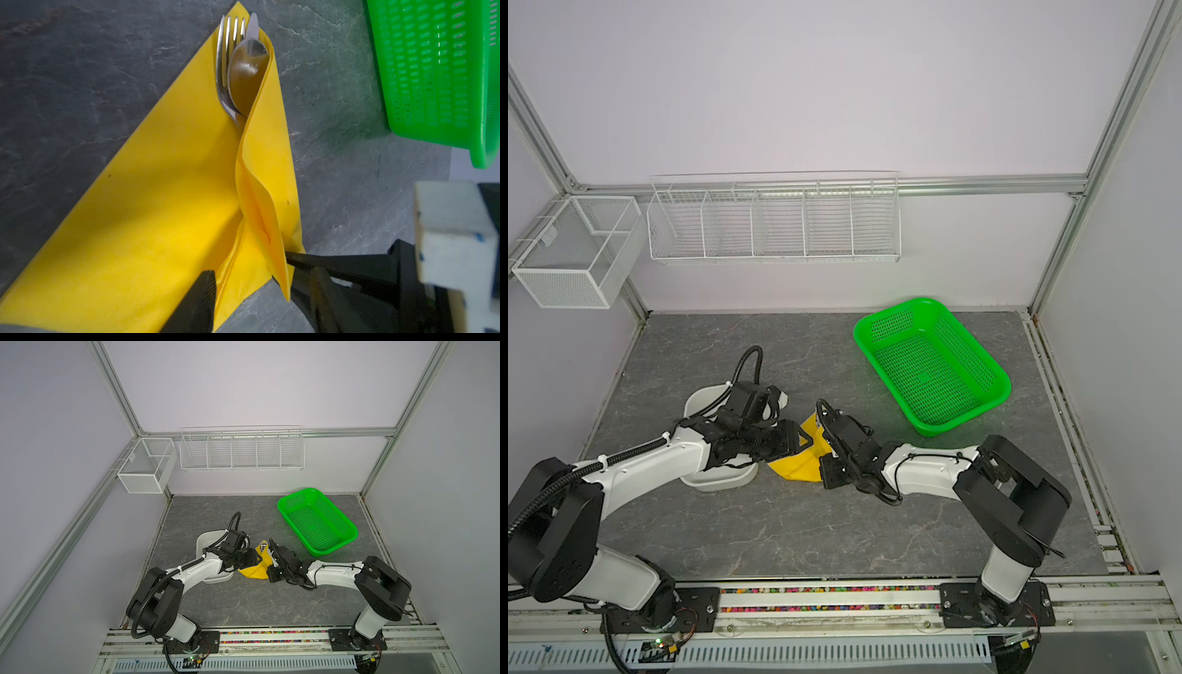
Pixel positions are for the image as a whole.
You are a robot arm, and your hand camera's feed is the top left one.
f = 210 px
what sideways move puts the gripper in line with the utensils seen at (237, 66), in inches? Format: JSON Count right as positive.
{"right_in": -0.5}

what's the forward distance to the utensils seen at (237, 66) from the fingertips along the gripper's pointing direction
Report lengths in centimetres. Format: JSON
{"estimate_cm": 8.9}

